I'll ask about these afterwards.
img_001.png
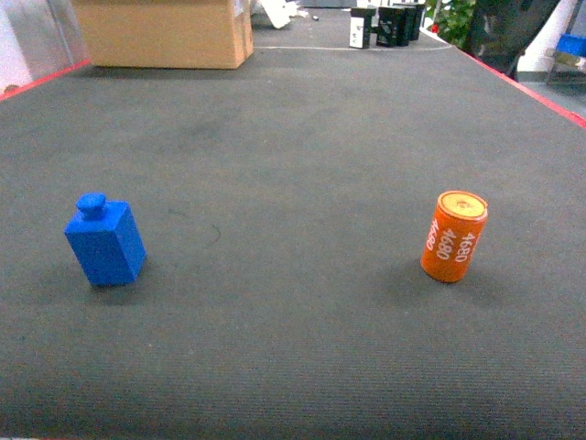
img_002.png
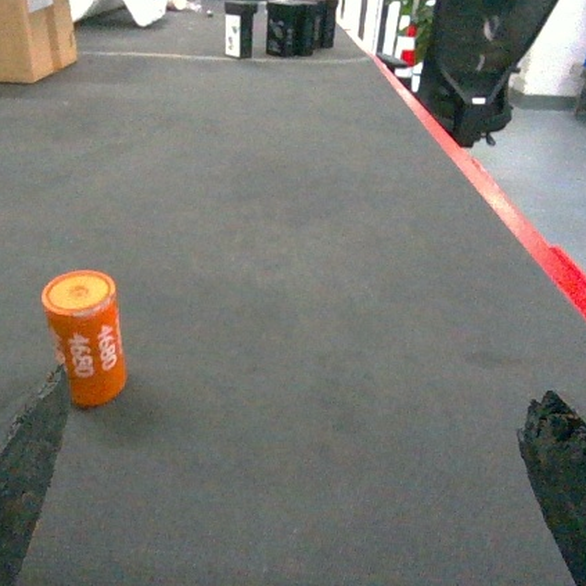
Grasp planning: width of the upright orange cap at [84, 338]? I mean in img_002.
41 mm

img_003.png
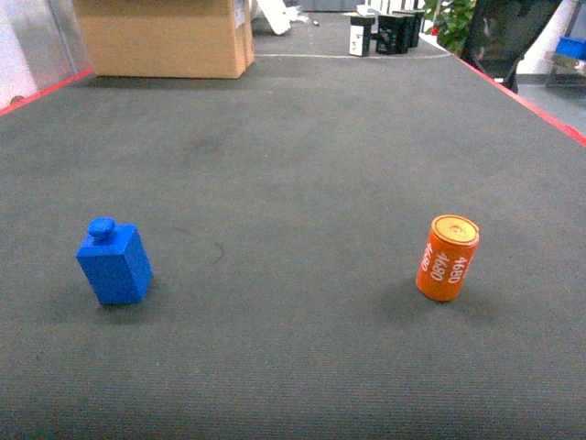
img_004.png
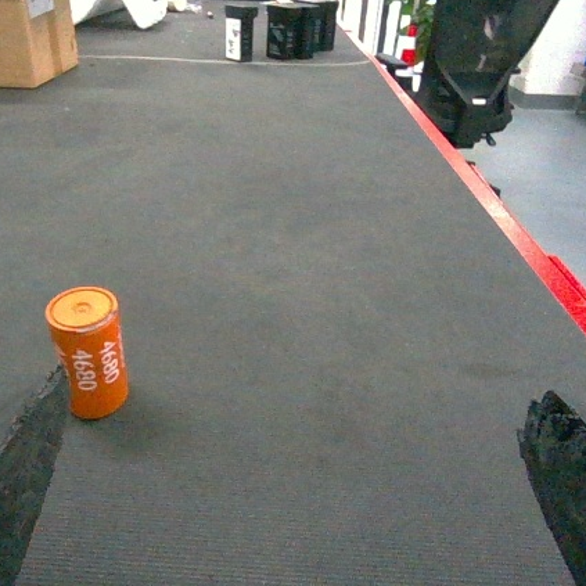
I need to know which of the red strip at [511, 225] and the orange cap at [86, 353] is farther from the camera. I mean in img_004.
the red strip

